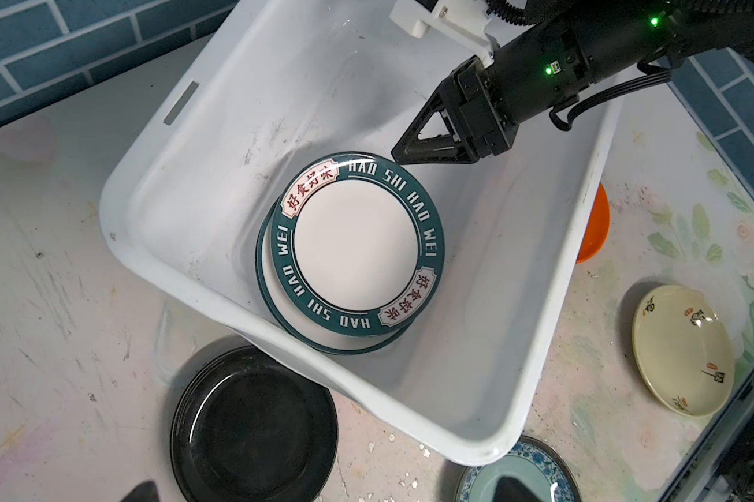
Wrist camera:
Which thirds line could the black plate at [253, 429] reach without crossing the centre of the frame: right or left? left
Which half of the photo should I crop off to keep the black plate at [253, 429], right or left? right
